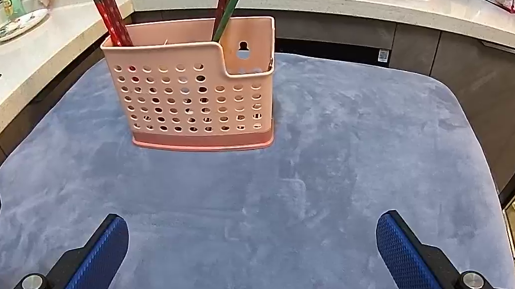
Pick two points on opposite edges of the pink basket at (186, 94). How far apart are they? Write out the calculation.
True size ~ 15.9 cm
Edges: (187, 20), (192, 150)
Size in the image = sqrt((192 - 187)**2 + (150 - 20)**2) = 130 px
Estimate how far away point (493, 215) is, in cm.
27.9
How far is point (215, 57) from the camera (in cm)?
29.6
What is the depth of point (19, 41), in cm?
60.9
